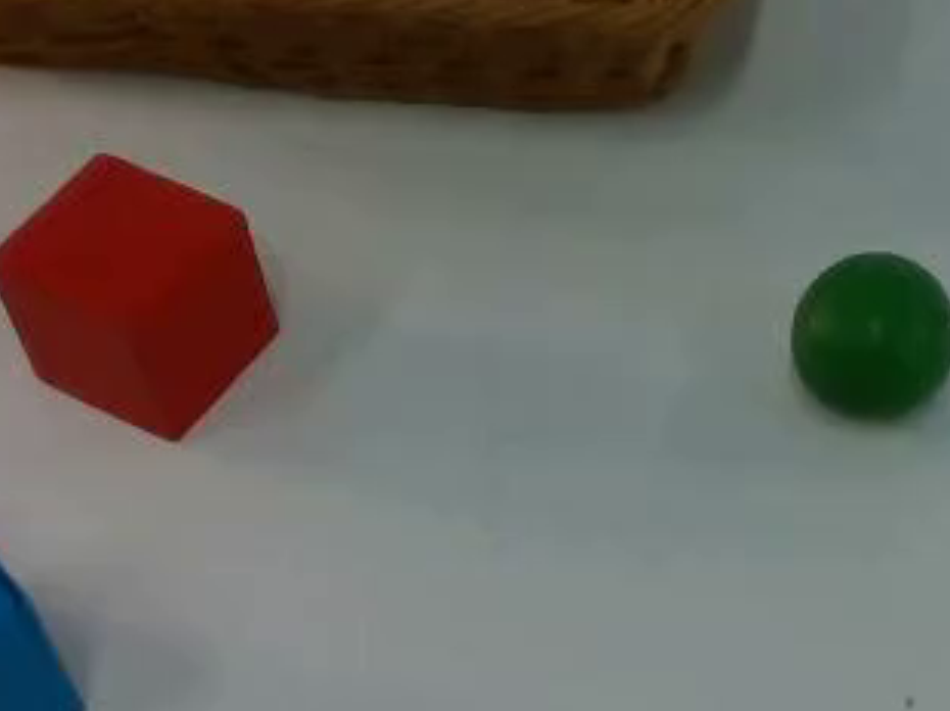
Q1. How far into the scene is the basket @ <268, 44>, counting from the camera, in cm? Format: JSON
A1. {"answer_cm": 58.0}

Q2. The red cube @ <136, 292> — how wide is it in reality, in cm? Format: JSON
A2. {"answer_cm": 6.8}

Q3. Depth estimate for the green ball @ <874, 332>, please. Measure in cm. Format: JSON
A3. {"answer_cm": 48.4}

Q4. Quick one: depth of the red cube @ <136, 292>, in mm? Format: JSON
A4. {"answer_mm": 477}

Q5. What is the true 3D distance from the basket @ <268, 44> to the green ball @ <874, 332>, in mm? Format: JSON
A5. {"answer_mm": 224}

